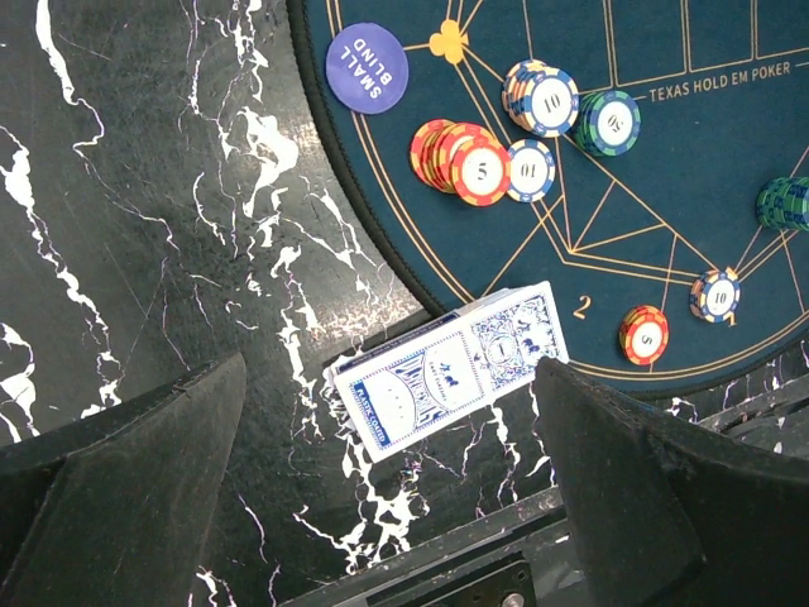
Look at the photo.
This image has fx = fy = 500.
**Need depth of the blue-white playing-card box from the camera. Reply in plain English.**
The depth is 12.2 inches.

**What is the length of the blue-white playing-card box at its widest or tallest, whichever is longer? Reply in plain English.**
About 5.8 inches.

